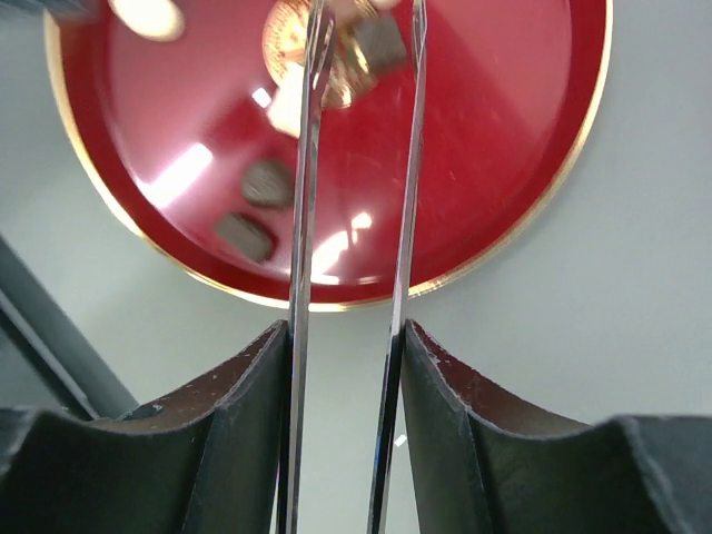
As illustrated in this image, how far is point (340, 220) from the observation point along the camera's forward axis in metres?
0.258

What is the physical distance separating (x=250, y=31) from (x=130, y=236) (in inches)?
5.70

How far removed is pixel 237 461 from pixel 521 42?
263 mm

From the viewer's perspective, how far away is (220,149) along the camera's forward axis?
26.1cm

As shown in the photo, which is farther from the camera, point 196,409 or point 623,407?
point 623,407

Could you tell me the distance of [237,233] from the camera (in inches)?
9.57

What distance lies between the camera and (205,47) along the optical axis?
25.8 cm

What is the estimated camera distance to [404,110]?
25.3 centimetres

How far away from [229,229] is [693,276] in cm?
27.0

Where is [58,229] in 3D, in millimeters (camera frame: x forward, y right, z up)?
(275, -190, 26)

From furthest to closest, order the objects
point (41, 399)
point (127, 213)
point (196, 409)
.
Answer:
1. point (41, 399)
2. point (127, 213)
3. point (196, 409)

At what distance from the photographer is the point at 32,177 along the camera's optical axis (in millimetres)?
274

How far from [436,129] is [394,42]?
5.2 cm

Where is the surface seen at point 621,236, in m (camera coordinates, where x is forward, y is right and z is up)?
(0.254, 0.156, 0.020)

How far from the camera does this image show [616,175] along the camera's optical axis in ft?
0.826

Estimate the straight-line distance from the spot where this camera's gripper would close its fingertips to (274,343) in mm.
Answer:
37

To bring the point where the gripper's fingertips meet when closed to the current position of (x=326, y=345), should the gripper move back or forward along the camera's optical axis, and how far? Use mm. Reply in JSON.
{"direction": "forward", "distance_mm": 119}

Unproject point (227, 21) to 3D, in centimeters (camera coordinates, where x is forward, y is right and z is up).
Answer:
(25.6, -7.6, 14.8)

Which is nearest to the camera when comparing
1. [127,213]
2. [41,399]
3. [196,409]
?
[196,409]

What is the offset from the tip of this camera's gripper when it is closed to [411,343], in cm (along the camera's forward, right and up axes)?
(-2.7, 1.9, 0.0)

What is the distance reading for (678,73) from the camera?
247mm

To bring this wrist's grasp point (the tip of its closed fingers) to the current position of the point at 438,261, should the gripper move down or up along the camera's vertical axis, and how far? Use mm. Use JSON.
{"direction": "up", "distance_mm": 25}

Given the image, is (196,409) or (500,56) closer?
(196,409)

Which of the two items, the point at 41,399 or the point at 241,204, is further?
the point at 41,399

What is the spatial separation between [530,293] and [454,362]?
0.174 m

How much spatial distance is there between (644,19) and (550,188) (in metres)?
0.120

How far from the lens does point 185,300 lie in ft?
0.893
